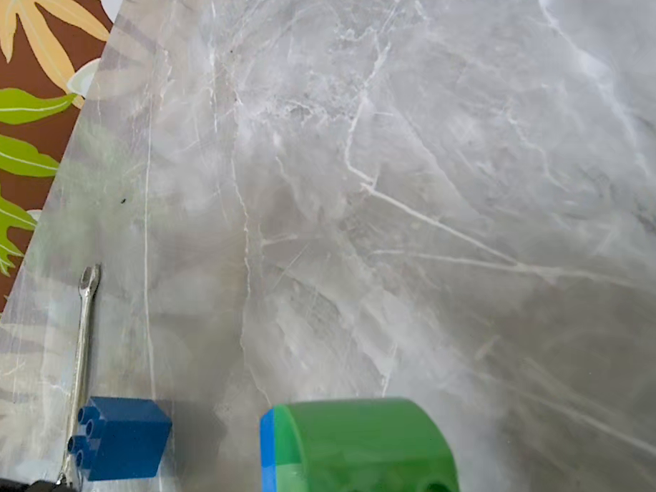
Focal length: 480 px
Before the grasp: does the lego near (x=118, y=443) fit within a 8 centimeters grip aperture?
yes
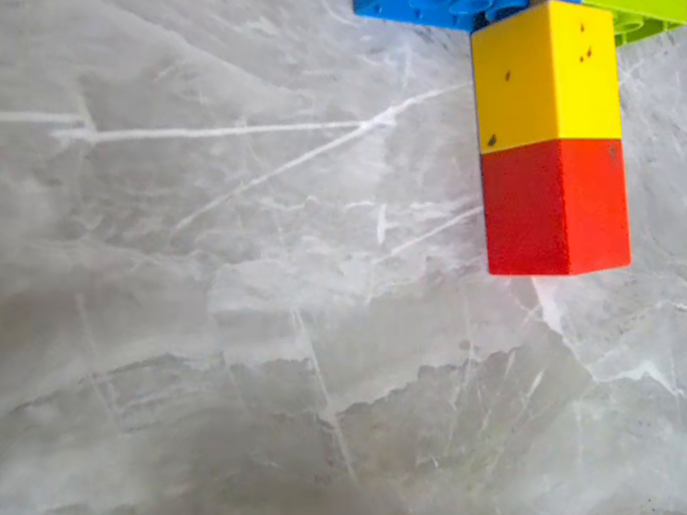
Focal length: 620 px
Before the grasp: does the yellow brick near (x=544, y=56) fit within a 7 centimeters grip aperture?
yes
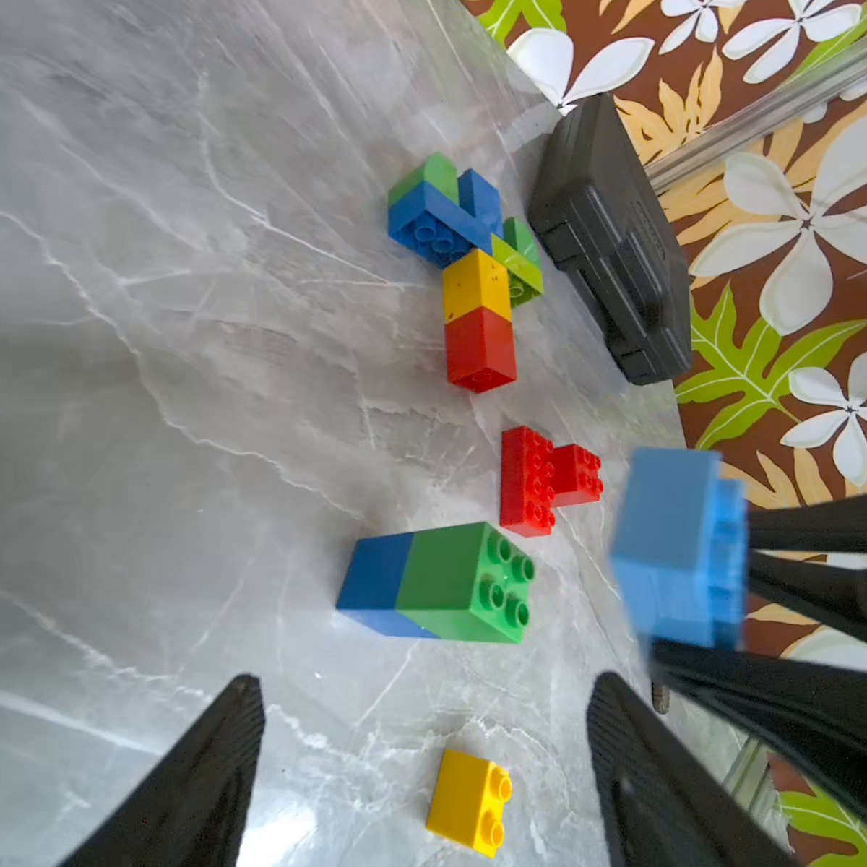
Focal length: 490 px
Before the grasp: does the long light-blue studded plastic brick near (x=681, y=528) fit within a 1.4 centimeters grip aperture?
no
